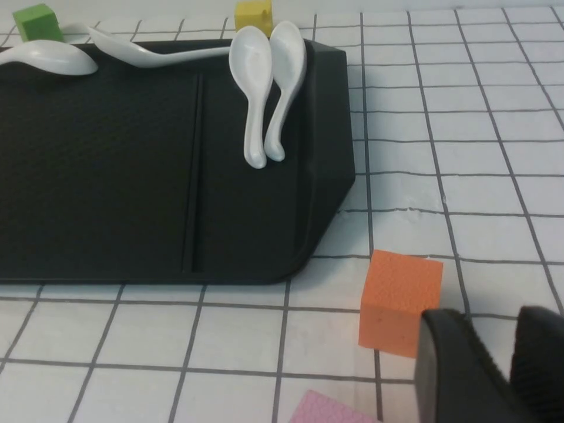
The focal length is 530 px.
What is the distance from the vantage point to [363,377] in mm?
245

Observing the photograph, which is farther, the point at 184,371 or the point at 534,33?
the point at 534,33

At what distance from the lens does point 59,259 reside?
0.304m

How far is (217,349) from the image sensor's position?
25.9cm

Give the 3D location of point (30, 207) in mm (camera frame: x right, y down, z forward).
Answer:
(-162, -3, 340)

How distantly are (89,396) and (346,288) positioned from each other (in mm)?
138

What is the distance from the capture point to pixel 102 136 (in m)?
0.395

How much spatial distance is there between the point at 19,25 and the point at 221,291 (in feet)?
1.162

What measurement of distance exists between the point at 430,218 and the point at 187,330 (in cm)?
15.7

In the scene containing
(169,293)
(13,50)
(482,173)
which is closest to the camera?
(169,293)

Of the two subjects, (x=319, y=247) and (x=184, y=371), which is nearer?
(x=184, y=371)

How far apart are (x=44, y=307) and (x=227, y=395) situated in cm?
11.6

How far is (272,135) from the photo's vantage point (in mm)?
364

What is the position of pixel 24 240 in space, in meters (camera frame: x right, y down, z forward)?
(-0.156, 0.018, 0.317)

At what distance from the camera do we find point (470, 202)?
0.330 metres

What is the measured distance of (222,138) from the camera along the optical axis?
38.6cm

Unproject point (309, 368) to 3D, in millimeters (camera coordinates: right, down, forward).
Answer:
(13, 74, 250)

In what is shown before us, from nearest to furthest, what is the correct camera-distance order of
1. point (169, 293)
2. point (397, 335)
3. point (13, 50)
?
point (397, 335)
point (169, 293)
point (13, 50)

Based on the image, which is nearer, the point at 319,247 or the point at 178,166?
the point at 319,247

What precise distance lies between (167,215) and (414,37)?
302 mm

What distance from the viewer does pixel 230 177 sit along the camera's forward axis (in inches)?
13.88

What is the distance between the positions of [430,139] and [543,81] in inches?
4.85

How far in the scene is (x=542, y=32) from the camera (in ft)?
1.612
